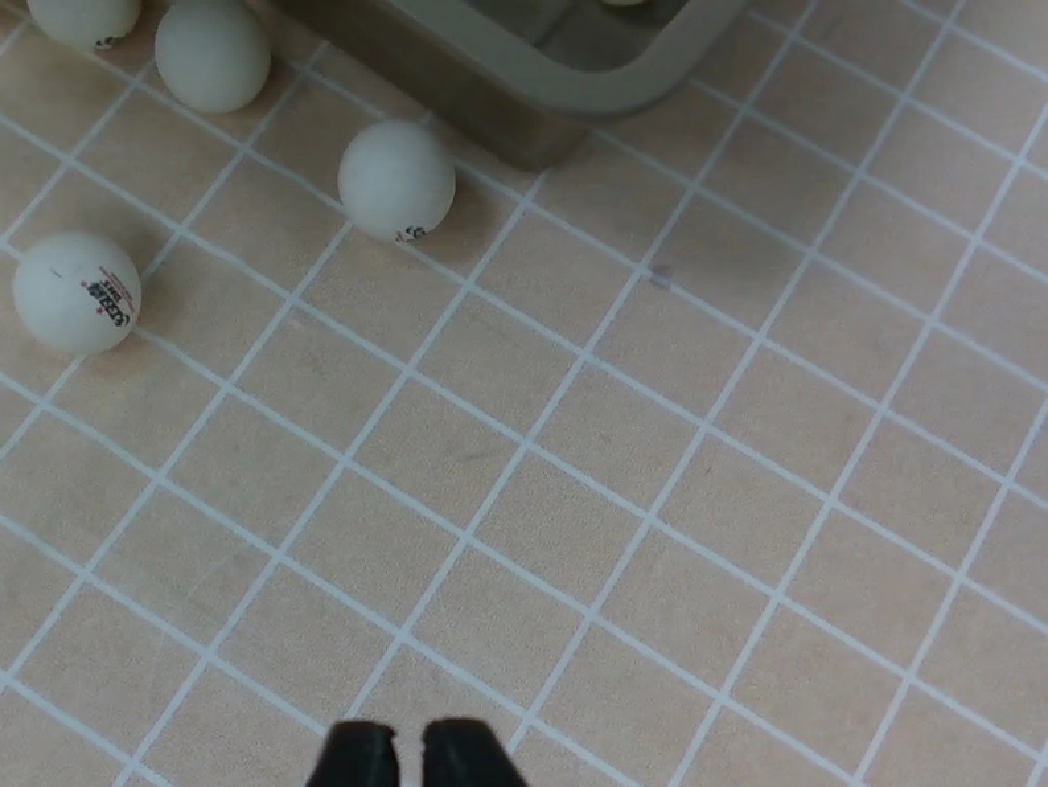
Query: how wide the ball at column 74, row 279 is? Tell me briefly.
Result: I'd say 3.9 centimeters.
Query: How much distance separates the camera from the ball at column 74, row 279? Tell me briefly.
Result: The camera is 37.3 centimeters from the ball at column 74, row 279.
